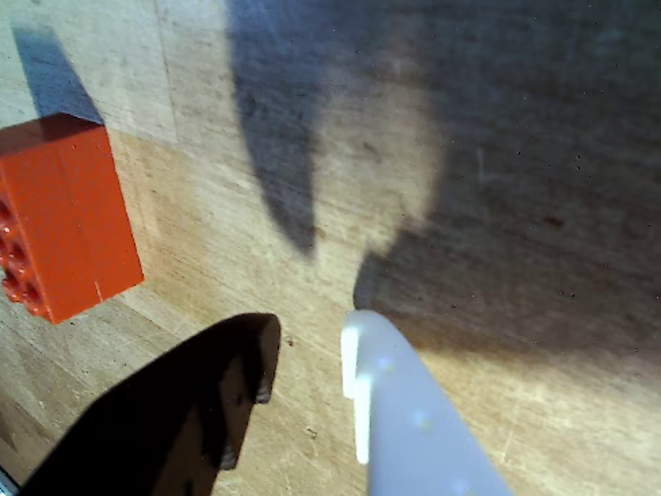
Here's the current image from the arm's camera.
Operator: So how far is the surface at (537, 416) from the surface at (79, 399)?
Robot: Approximately 19.2 cm.
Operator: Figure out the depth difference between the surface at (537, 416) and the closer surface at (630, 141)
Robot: 3.0 cm behind.
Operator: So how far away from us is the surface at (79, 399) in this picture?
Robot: Looks like 25.5 cm.
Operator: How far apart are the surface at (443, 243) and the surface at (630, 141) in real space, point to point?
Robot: Roughly 3.3 cm in a straight line.
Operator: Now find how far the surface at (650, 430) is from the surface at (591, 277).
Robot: I get 2.4 cm.
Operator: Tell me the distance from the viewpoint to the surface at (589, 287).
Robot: It's about 9.1 cm away.
